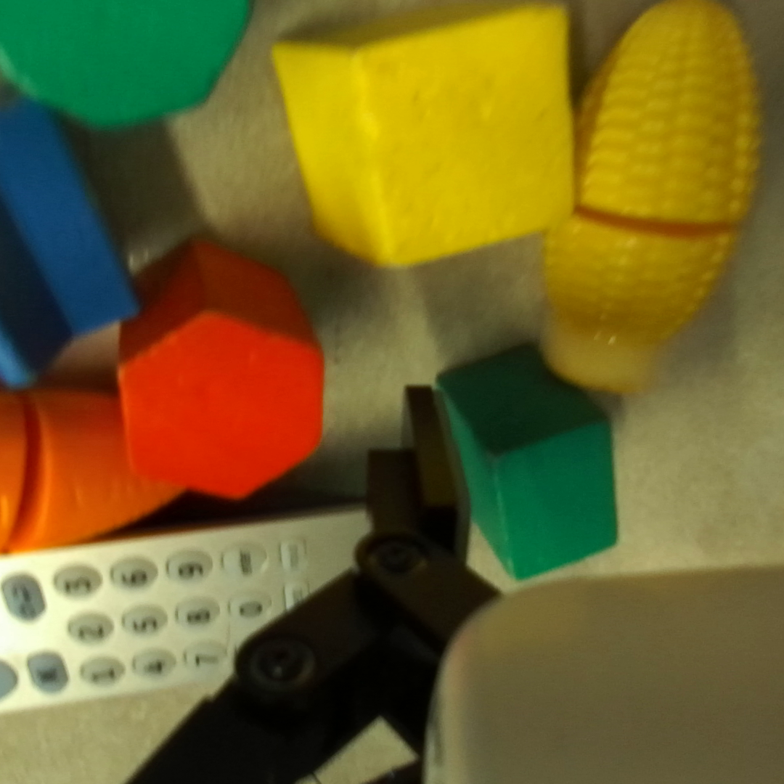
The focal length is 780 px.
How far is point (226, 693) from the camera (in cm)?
9.7
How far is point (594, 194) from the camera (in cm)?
14.7
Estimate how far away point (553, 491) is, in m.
0.170
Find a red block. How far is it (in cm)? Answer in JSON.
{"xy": [223, 385], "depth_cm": 13.6}
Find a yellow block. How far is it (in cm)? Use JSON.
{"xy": [438, 139], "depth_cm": 13.5}
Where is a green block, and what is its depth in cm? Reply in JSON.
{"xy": [536, 472], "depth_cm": 16.7}
